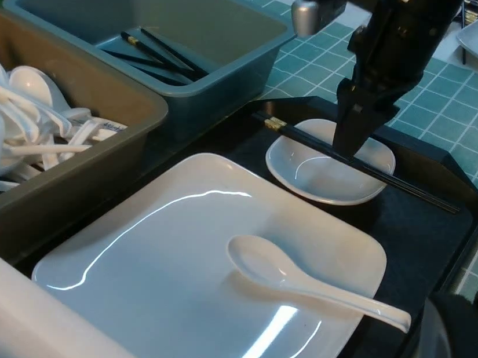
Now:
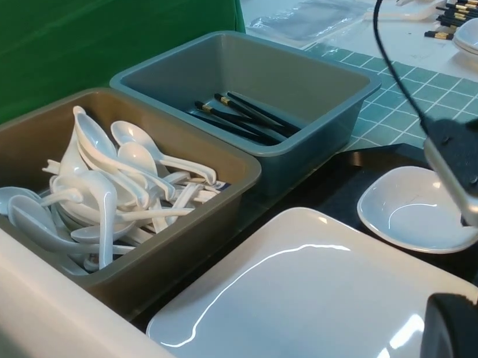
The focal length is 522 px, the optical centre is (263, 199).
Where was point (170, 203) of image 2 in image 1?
[65, 140]
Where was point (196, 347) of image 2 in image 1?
[87, 292]
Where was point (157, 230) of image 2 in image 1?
[47, 166]
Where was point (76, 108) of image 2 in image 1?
out of view
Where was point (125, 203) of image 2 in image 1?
[13, 136]
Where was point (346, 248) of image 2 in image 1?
[253, 196]
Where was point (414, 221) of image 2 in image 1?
[321, 173]
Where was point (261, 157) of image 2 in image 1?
[168, 97]
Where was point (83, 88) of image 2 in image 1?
out of view
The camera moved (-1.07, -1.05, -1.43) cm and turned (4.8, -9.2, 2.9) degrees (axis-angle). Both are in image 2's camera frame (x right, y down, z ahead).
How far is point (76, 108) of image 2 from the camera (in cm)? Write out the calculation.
Same point in image 1: out of view, so can't triangulate
Depth: about 64.9 cm
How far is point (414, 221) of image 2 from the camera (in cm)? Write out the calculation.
Same point in image 1: (321, 173)
Lens distortion: small
Without the rotation = (321, 173) rotated by (-4.8, 9.2, -2.9) degrees = (408, 212)
Disparity in y = 212 - 221 = -9 px, too small to triangulate
Depth: about 56.6 cm
